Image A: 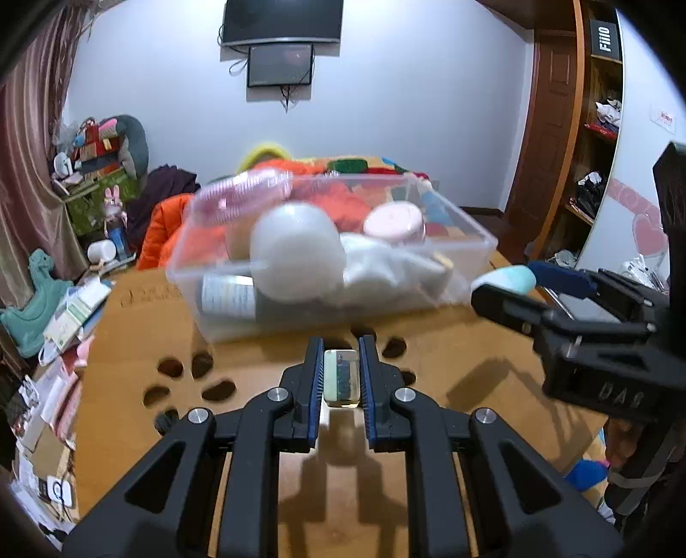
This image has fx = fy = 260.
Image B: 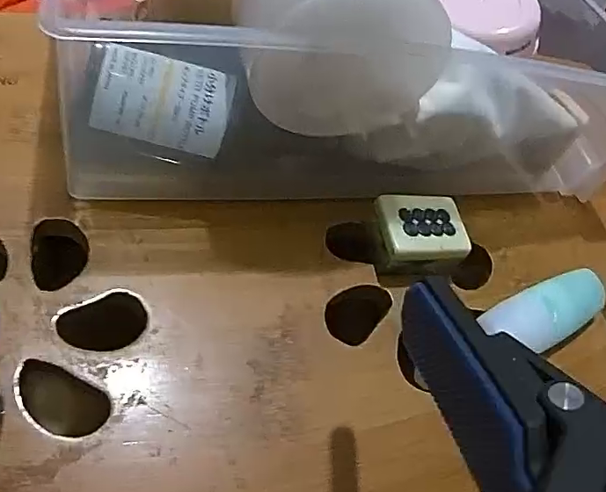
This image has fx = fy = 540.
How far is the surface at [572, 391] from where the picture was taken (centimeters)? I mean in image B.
approx. 8.3 cm
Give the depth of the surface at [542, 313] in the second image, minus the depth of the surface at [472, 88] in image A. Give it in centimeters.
-130.4 cm
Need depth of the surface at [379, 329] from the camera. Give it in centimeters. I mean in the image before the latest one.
approx. 21.8 cm
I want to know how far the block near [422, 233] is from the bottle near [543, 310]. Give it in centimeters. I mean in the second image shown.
approx. 5.8 cm
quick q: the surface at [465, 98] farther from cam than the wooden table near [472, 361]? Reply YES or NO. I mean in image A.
YES
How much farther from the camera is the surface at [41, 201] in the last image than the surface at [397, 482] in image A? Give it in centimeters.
4.4 cm
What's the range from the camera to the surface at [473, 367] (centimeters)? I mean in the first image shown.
approx. 19.3 cm
